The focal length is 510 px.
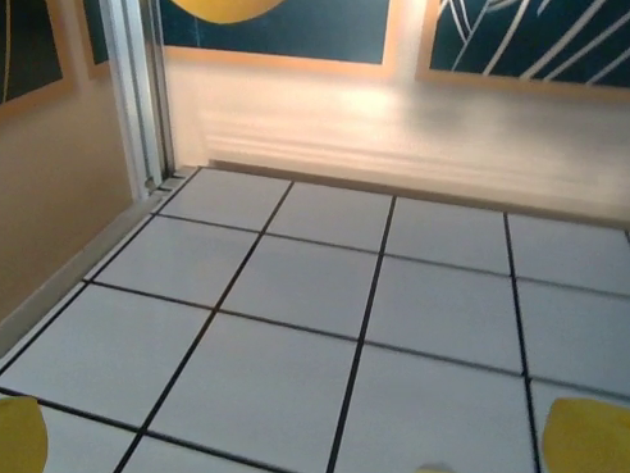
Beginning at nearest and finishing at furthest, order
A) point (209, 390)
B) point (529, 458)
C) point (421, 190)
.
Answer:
point (529, 458) < point (209, 390) < point (421, 190)

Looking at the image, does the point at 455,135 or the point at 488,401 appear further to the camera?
the point at 455,135

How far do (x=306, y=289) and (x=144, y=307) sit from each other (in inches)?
4.52

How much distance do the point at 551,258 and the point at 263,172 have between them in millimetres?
282

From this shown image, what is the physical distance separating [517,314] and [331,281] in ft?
0.431

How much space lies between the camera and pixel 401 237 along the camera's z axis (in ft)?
1.409

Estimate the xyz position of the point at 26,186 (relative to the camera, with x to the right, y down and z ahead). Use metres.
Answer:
(-0.227, -0.039, 0.384)

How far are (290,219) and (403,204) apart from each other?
11.0 centimetres

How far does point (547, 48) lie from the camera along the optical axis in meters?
0.422

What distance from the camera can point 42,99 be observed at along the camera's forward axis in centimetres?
39.1

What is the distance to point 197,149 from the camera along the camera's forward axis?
0.544 meters

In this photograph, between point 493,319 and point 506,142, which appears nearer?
point 493,319

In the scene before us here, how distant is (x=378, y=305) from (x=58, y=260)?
0.274m

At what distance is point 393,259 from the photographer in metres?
0.404

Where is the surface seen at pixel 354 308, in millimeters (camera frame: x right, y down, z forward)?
(27, 50, 353)

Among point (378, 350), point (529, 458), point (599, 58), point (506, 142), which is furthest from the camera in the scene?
point (506, 142)

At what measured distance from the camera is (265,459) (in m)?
0.253

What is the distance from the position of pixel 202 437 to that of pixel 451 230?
276 millimetres

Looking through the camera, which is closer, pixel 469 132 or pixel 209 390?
pixel 209 390

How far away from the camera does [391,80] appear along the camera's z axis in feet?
1.512

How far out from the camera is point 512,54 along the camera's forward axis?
0.430 metres

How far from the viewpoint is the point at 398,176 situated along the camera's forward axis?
503 mm

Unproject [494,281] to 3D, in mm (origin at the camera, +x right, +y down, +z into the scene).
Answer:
(134, 34, 386)
